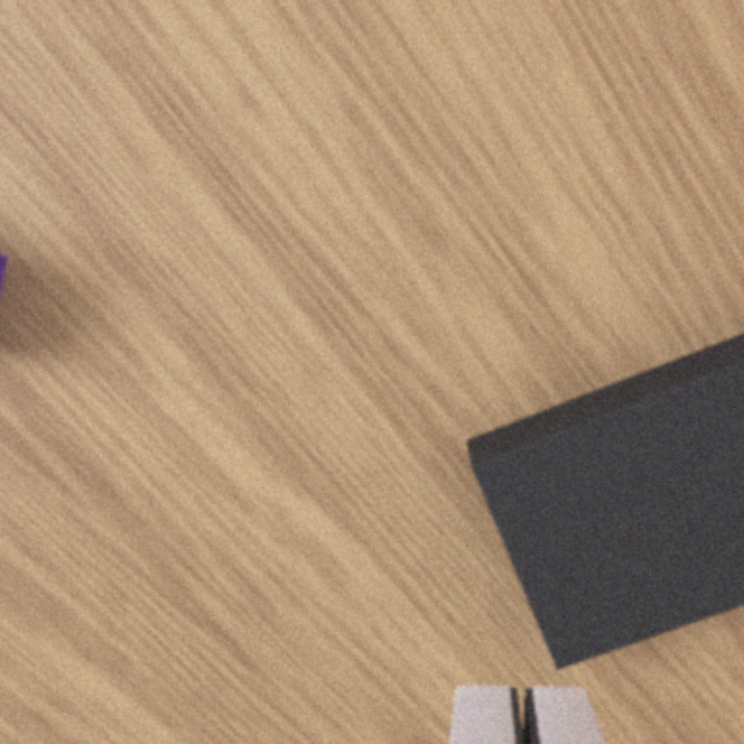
Q: Left/right offset of the box located at (694, 486) with respect to the end effector?
A: 5.8 cm right
Q: How far ahead of the fingertips is the box located at (694, 486), measured along the gripper's pointing direction?
A: 11.1 cm
Q: Measure how far the surface at (717, 731) is from the gripper's fingertips.
A: 19.9 cm
Q: Which way is the surface at (325, 254) from the hand, and how far along each of the hand's axes?
A: 4.4 cm left, 4.8 cm up, 12.8 cm forward
Q: Give the straight-line distance between the surface at (190, 358) and the tool tip.
A: 15.2 cm
